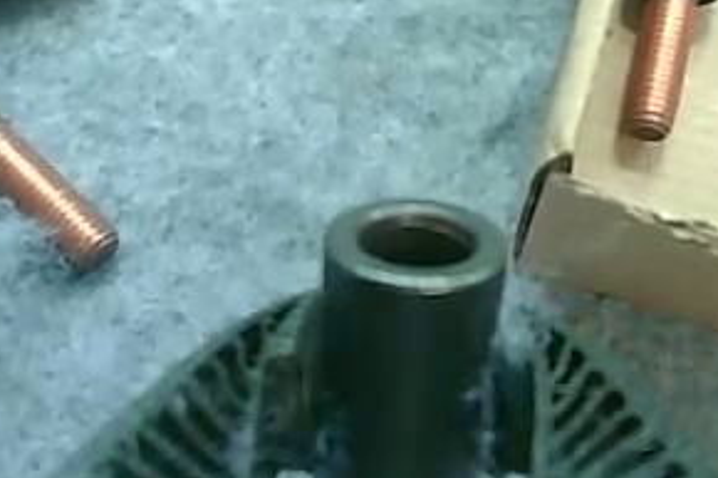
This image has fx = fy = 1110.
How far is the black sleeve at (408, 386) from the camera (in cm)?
11.4
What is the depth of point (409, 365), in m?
0.113
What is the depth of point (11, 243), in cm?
19.6
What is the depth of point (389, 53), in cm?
21.7
